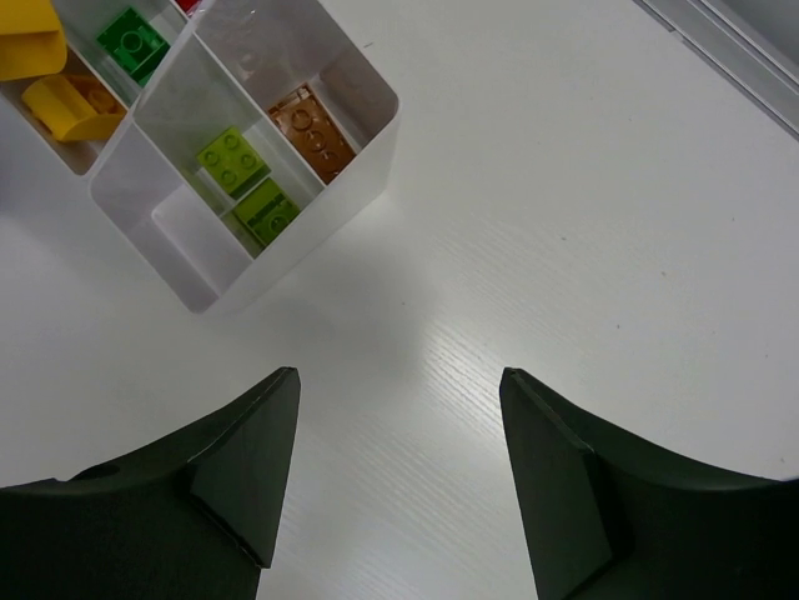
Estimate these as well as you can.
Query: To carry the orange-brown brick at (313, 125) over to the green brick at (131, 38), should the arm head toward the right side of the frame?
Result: no
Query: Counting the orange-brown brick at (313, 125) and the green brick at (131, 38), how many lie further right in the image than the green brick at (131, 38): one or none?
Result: one
